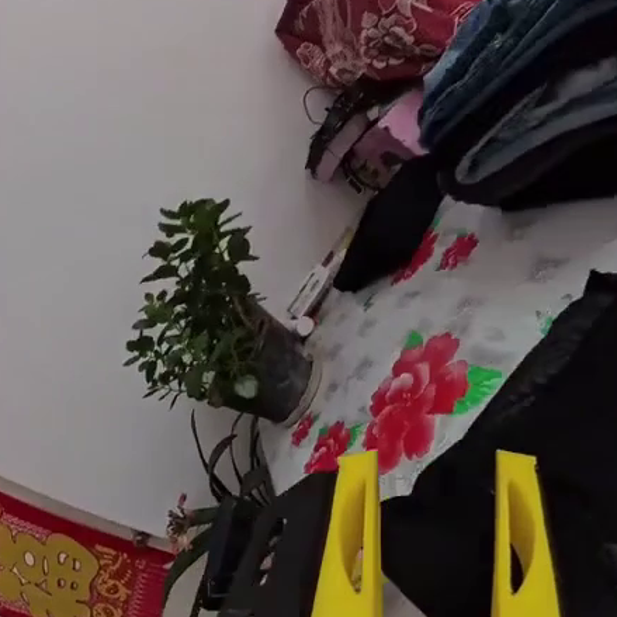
Question: Check: pixel <242, 364> nearer than 2 m to camera?
Answer: Yep

Question: distance camera pixel <516, 144>
(in meters)
Answer: 0.47 m

Question: Compute the depth difference, pixel <288, 300> minus pixel <454, 262>. (in meters)
Answer: 0.77 m

Question: What depth does the camera see pixel <273, 300> at? (in meters)
Answer: 1.48 m

Question: Along the viewing direction, how far away is pixel <219, 153>? (in meters)
Answer: 1.41 m

